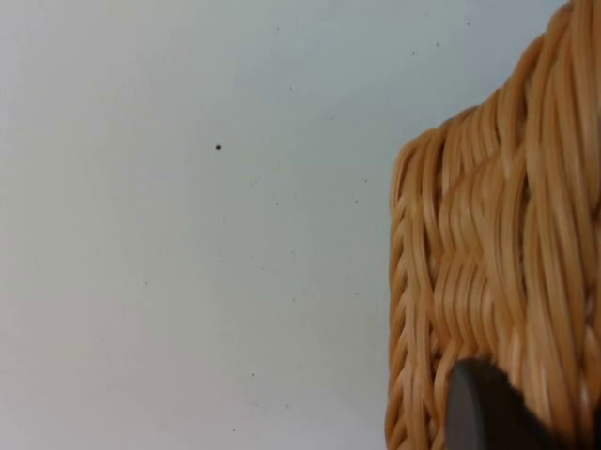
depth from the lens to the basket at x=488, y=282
approximately 4.2 in
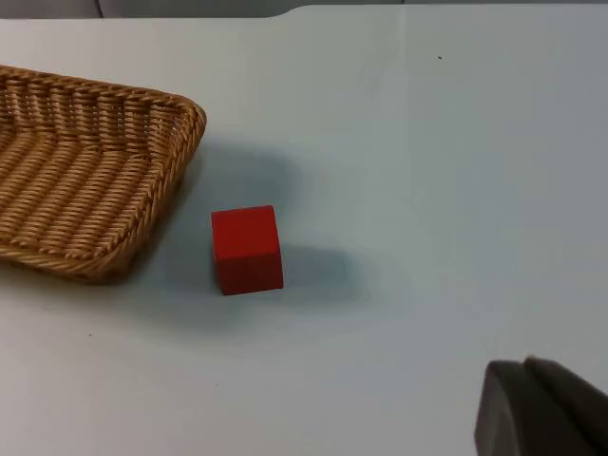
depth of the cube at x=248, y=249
approximately 16.8 in
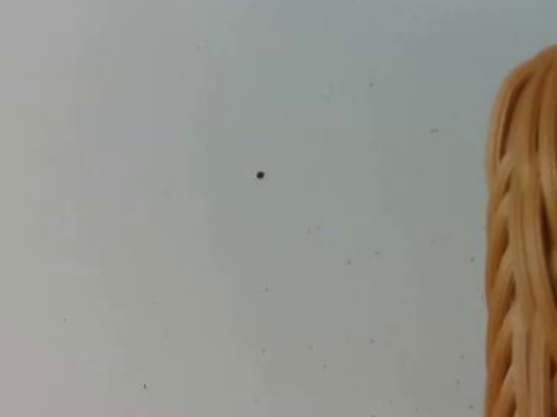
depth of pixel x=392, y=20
approximately 12.1 in
